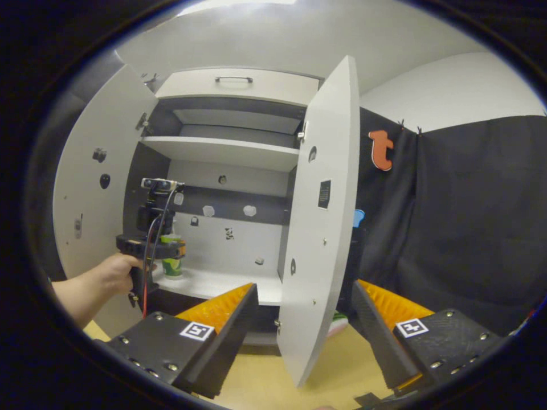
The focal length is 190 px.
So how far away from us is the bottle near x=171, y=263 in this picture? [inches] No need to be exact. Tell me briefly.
About 18 inches.
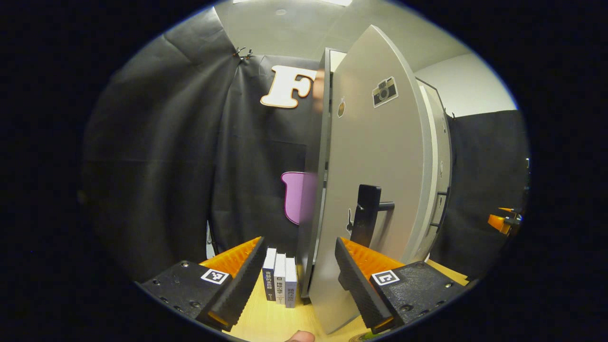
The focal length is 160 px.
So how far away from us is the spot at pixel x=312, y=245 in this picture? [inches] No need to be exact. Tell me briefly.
About 13 inches.
